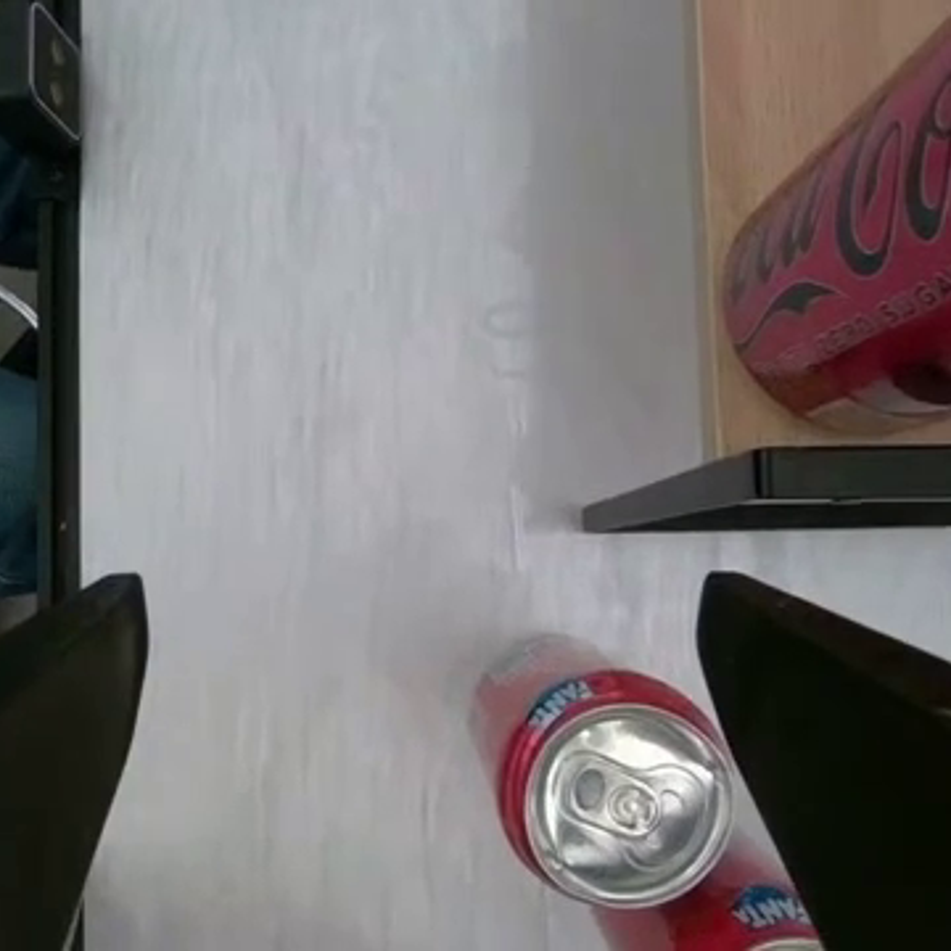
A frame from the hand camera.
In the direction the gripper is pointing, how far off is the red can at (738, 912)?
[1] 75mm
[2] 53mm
1
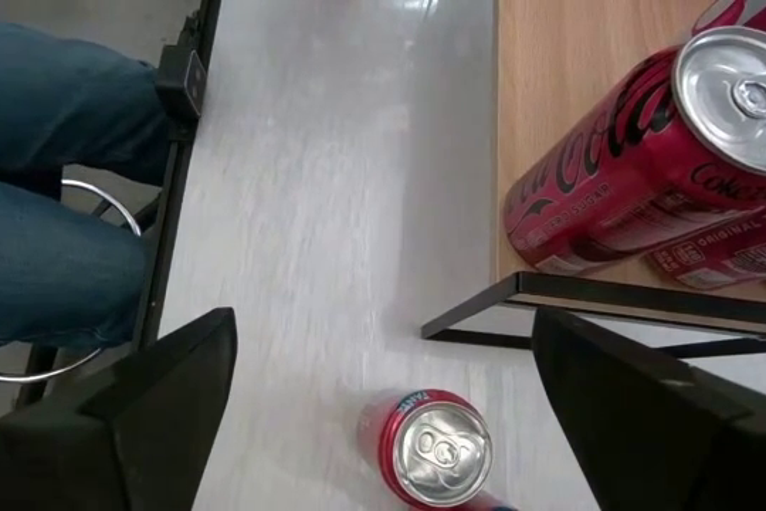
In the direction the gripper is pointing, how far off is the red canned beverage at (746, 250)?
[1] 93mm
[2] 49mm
1
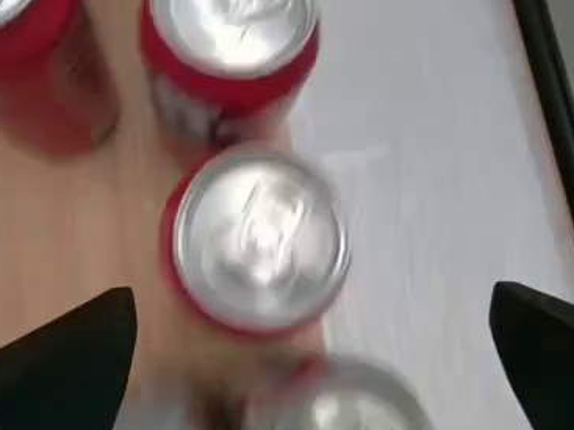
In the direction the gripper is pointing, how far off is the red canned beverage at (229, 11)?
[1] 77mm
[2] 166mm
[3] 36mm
1
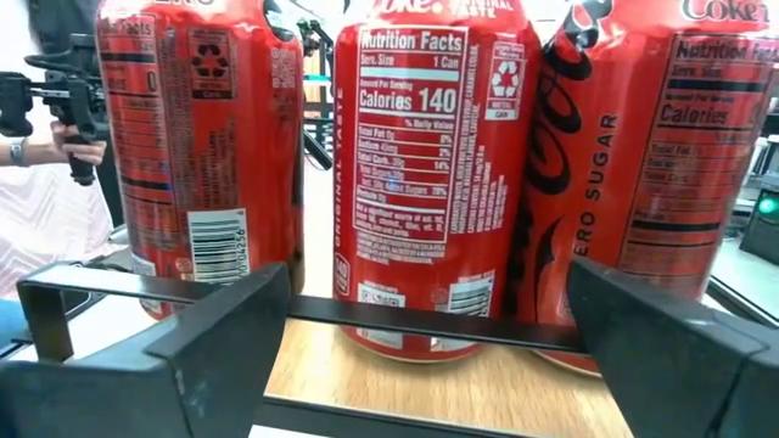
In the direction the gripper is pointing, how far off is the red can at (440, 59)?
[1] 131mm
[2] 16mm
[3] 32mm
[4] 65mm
3
